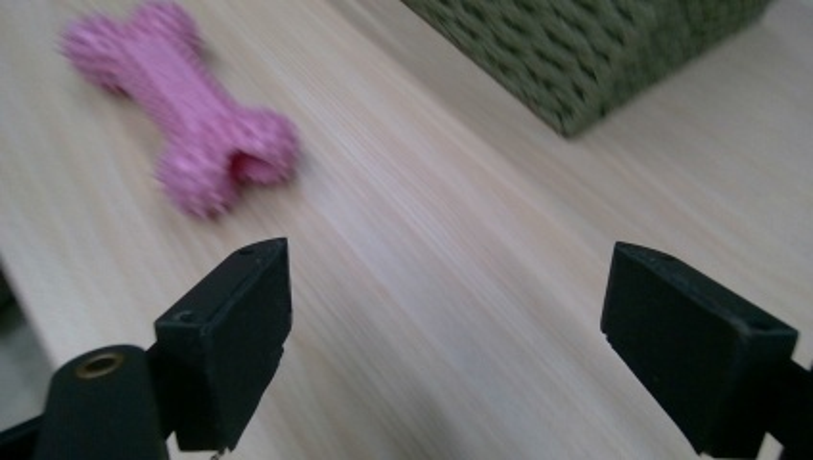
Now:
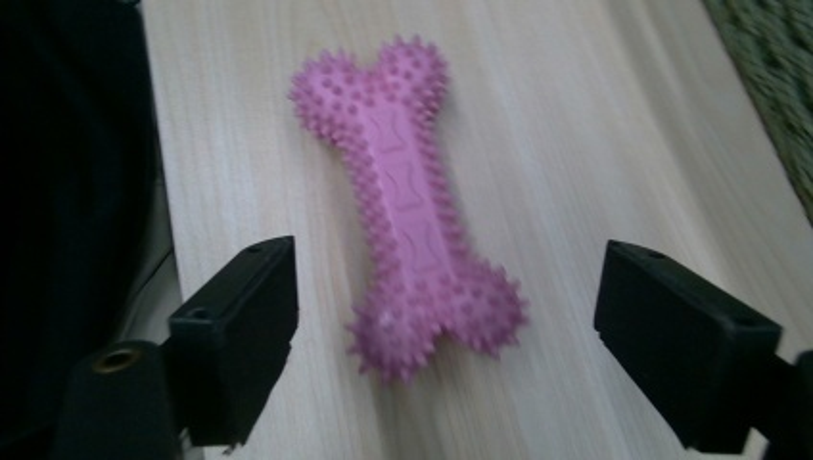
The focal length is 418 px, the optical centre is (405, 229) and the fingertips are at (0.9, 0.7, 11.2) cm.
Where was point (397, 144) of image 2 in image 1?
[165, 58]
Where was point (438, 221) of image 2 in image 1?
[207, 91]
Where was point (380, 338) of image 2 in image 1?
[185, 183]
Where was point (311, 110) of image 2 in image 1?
[84, 55]
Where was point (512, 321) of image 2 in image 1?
[291, 140]
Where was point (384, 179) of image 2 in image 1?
[159, 78]
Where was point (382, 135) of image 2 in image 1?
[151, 55]
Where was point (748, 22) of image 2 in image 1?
out of view
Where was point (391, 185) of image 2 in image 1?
[166, 81]
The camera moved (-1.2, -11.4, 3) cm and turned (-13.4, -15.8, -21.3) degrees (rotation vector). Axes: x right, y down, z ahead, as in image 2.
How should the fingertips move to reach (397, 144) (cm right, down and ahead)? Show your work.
Same point in image 1: (165, 58)
Lens distortion: small
Corrected for the turn = (165, 58) rotated by (13.4, 15.8, 21.3) degrees = (372, -108)
Shift in y = -108 − 144 = -252 px
Pixels from centre = -108 − 229 = -337 px
Depth = (focal length × move down − pixels from centre × move ahead) ÷ shift = (418 × (-11.4) − (-337) × 3) ÷ (-252) = (-4765.2 − (-1011)) ÷ (-252) = -3754.2 ÷ (-252) = 14.9 cm
Right of the camera = (x − centre x) × depth ÷ focal length = (397 − 405) × 14.9 ÷ 418 = -0.3 cm
Down from the camera = (y − centre y) × depth ÷ focal length = (144 − 229) × 14.9 ÷ 418 = -3.0 cm
From the fingertips = (right, down, depth) − fingertips = (-0.3, -3.0, 14.9) − (0.9, 0.7, 11.2) = (-1.2, -3.7, 3.7) cm
Between the fingers? no
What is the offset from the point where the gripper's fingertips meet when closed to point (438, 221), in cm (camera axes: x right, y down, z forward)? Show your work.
Same point in image 1: (207, 91)
Lens distortion: small
Corrected for the turn = (207, 91) rotated by (13.4, 15.8, 21.3) degrees = (400, -59)
Shift in y = -59 − 221 = -280 px
Pixels from centre = -59 − 229 = -288 px
Depth = (focal length × move down − pixels from centre × move ahead) ÷ shift = (418 × (-11.4) − (-288) × 3) ÷ (-280) = (-4765.2 − (-864)) ÷ (-280) = -3901.2 ÷ (-280) = 13.9 cm
Right of the camera = (x − centre x) × depth ÷ focal length = (438 − 405) × 13.9 ÷ 418 = 1.1 cm
Down from the camera = (y − centre y) × depth ÷ focal length = (221 − 229) × 13.9 ÷ 418 = -0.3 cm
From the fingertips = (right, down, depth) − fingertips = (1.1, -0.3, 13.9) − (0.9, 0.7, 11.2) = (0.2, -1.0, 2.7) cm
Between the fingers? no
